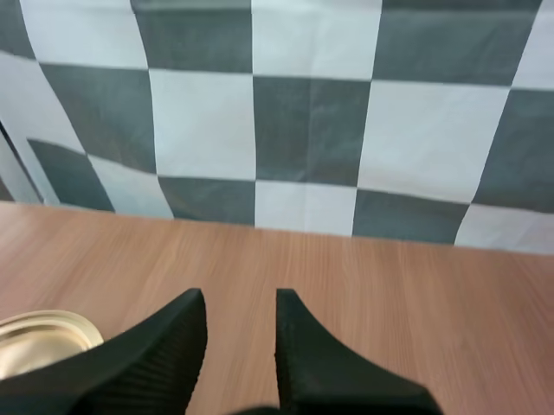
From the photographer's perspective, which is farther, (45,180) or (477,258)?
(45,180)

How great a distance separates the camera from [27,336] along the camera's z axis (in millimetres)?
335

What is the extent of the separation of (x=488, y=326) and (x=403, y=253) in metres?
0.140

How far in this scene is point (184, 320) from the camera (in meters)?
0.096

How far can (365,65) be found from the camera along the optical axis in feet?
1.346

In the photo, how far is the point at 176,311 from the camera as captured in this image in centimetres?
9.6

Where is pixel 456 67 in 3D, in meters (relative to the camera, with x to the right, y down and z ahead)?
(0.205, -0.167, 0.383)

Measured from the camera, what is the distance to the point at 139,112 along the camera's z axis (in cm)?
49.8

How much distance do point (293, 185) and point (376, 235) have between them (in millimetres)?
153

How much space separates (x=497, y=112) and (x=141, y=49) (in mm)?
464

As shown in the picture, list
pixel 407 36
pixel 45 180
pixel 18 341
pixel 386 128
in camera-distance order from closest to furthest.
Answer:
1. pixel 18 341
2. pixel 407 36
3. pixel 386 128
4. pixel 45 180

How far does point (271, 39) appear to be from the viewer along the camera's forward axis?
0.420m

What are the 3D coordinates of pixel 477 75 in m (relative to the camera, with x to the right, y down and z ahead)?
(0.228, -0.156, 0.382)

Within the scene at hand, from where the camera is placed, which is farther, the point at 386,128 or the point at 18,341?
the point at 386,128

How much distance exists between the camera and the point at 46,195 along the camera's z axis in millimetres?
710

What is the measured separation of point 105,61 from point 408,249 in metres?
0.517

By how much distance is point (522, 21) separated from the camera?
13.61 inches

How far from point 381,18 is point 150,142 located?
14.26 inches

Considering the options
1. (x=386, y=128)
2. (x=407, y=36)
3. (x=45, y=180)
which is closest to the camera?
(x=407, y=36)

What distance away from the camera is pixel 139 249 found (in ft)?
1.672

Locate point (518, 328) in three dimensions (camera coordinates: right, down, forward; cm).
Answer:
(28.7, 14.2, 39.9)

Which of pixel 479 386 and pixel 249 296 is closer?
pixel 479 386

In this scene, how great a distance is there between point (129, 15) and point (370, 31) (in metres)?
0.310
